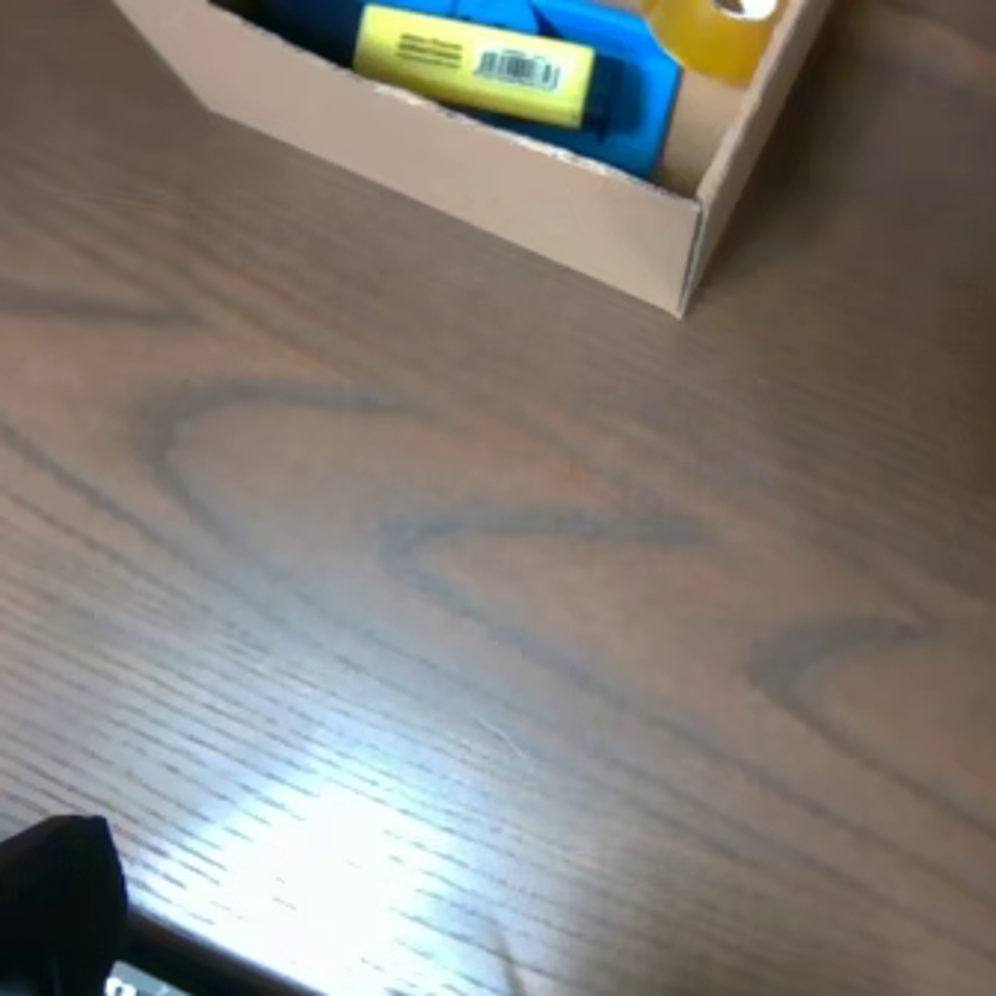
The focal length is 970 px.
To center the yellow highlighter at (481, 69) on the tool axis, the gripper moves 2.7 cm left and 7.8 cm up.
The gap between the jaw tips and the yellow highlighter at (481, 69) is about 27.7 cm.
